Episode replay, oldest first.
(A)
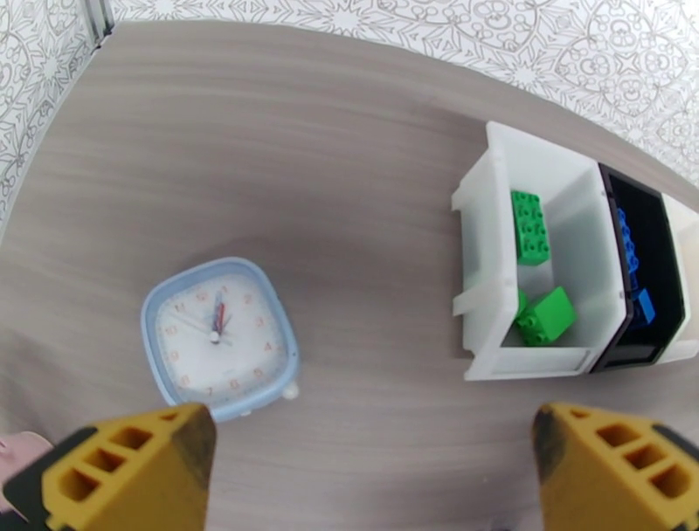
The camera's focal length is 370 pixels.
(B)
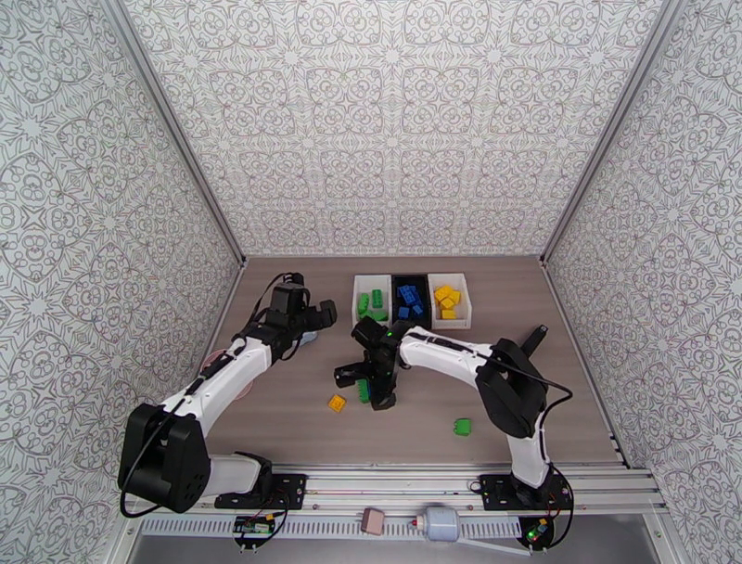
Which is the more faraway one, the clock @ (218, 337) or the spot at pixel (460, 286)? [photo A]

the spot at pixel (460, 286)

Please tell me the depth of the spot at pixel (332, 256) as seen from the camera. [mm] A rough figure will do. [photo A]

269 millimetres

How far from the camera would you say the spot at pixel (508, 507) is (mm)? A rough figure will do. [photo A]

227 millimetres

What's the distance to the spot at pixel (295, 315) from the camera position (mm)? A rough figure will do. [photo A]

248 millimetres

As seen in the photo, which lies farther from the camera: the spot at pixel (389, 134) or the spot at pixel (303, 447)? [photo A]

the spot at pixel (389, 134)

